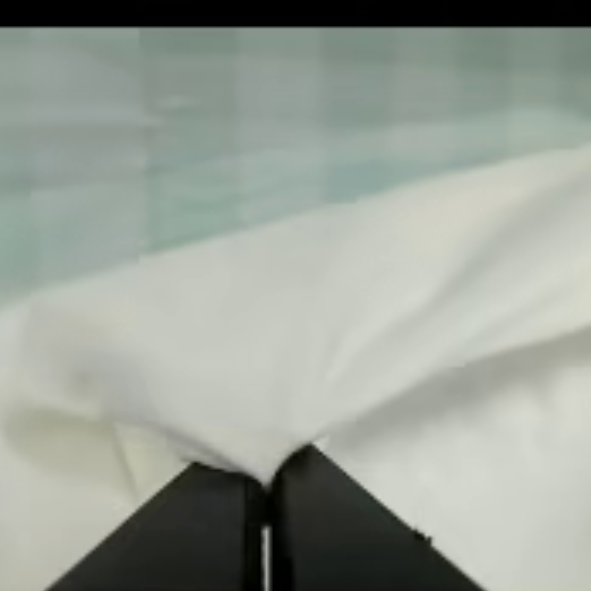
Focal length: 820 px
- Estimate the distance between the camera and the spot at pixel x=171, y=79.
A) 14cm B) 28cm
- B
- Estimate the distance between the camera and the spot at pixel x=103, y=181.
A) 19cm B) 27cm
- B
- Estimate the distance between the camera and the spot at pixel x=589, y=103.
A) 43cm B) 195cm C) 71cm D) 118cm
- A
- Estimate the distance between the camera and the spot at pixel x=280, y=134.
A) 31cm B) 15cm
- A
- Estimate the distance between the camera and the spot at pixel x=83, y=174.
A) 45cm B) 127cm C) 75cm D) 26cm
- D
